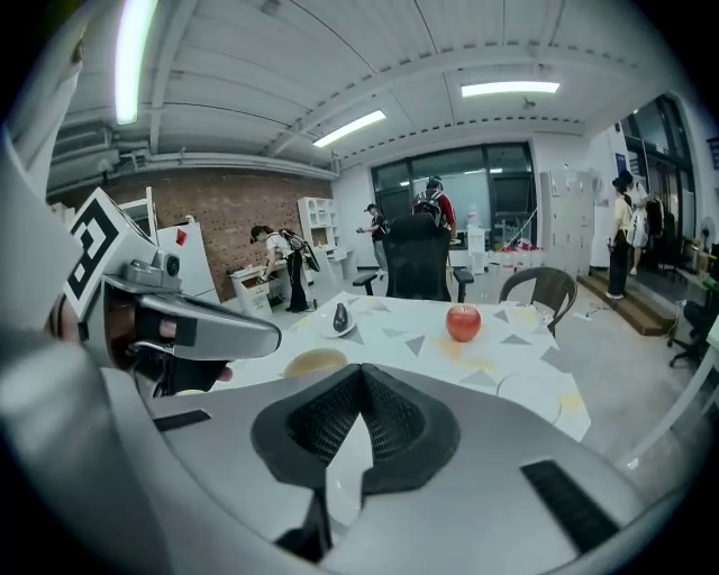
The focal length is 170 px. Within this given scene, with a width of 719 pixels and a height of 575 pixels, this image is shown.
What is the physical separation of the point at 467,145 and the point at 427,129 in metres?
0.88

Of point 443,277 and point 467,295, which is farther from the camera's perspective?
point 467,295

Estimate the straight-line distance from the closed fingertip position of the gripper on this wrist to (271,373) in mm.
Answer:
331

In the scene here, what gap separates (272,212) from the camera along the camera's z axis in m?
2.97

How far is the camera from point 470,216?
268.7cm

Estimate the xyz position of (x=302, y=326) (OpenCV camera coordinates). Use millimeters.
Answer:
(-190, 145, 519)

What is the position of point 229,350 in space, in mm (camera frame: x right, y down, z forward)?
(-90, 48, 94)

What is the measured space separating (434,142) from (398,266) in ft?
10.36

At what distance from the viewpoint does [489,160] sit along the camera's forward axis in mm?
2433

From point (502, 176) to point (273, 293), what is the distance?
491.9 centimetres

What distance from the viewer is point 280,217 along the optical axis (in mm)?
3123

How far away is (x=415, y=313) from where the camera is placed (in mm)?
496

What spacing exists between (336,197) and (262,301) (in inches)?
127.79

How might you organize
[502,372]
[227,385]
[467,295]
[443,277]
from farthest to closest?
[467,295] > [443,277] > [227,385] > [502,372]

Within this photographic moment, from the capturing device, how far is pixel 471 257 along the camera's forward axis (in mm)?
2731

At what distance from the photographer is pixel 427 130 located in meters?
2.60

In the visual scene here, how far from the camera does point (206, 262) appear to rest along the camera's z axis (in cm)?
164.9

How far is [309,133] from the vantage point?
7.360ft

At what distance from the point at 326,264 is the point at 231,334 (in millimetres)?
3437

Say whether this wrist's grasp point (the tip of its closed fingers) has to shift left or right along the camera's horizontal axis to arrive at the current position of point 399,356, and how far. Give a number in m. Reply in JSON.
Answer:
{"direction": "right", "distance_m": 0.086}

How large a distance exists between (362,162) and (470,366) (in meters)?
4.43

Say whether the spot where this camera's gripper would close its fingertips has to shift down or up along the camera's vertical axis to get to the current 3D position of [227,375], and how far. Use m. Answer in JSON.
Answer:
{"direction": "down", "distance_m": 0.038}

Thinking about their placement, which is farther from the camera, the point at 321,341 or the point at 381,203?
the point at 381,203

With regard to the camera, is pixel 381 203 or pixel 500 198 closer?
pixel 500 198

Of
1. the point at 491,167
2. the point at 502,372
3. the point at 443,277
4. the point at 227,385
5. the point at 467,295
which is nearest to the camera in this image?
the point at 502,372

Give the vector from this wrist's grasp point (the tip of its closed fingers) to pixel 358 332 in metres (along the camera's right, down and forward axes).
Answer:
(-0.001, 0.088, 0.342)

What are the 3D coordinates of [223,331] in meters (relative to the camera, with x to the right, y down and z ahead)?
(-0.091, 0.033, 0.090)
